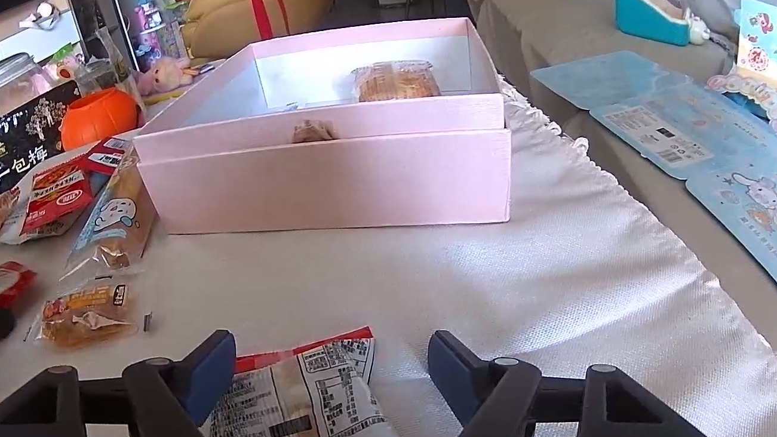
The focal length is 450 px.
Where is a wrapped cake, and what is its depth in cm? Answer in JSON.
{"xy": [396, 81], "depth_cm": 29.9}
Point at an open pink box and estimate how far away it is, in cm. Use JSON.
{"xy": [324, 179], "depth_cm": 21.9}
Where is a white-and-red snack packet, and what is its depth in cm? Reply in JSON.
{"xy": [306, 406], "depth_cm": 14.7}
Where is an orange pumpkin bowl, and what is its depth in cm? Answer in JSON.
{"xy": [97, 119], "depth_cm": 63.6}
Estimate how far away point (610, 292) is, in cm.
16.0
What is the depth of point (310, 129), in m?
0.21
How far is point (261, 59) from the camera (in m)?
0.38
